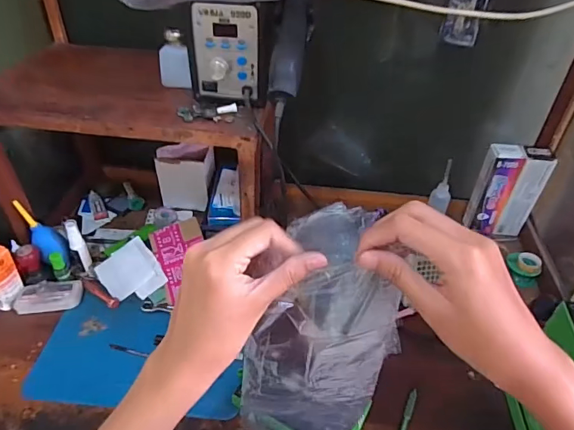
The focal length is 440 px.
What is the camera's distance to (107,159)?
89.5 cm

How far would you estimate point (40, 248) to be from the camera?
2.251 ft

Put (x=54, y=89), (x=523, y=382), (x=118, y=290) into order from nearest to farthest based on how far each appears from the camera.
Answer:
(x=523, y=382) → (x=54, y=89) → (x=118, y=290)

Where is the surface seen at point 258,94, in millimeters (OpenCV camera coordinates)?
(-37, -157, 568)

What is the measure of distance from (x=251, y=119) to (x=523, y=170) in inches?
18.78

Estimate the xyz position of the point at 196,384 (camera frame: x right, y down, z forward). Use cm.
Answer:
(-5.7, 10.5, 27.3)

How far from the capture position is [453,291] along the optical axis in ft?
0.821

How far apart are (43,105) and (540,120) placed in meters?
0.766

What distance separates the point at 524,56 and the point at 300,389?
662mm

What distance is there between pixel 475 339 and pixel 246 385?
0.376 meters

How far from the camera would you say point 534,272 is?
744mm

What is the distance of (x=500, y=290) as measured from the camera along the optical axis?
251 millimetres

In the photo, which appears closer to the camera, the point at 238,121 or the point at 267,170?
the point at 238,121

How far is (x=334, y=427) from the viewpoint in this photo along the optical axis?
1.746 feet

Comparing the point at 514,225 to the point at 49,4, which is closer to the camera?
the point at 49,4

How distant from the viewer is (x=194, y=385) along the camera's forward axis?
0.897 feet

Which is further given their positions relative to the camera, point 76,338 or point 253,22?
point 76,338

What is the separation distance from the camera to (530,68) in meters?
0.759

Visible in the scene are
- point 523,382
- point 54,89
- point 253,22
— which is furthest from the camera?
point 54,89

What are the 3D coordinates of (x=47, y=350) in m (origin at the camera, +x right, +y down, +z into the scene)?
(-0.343, 0.193, 0.615)

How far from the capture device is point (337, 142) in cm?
103.2

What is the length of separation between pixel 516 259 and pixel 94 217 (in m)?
0.764

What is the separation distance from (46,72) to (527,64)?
0.778m
